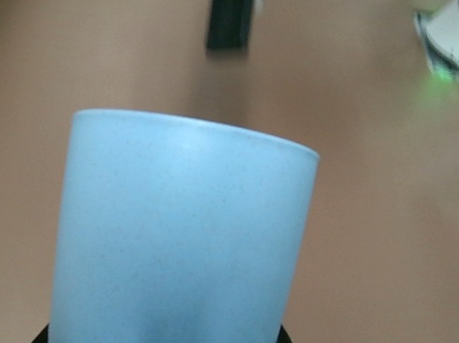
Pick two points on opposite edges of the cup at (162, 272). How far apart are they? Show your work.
Actual span ≈ 6.7 cm
Edges: (56, 260), (289, 287)
Span in pixels = √((289 − 56)² + (287 − 260)²) = 235 px
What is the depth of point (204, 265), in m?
0.097
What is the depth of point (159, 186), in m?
0.094
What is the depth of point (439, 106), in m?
0.740
